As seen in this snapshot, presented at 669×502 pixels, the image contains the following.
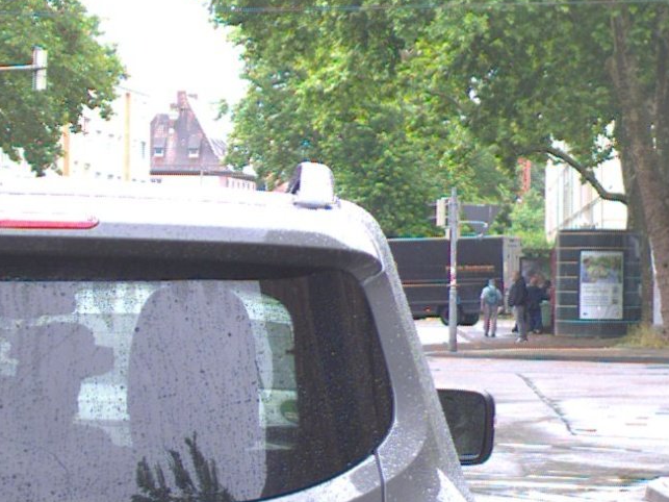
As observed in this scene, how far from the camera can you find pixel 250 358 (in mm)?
5055

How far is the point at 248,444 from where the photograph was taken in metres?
5.03

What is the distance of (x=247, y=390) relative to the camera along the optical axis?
5.06m

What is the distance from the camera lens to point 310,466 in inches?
202

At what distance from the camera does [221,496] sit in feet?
16.3
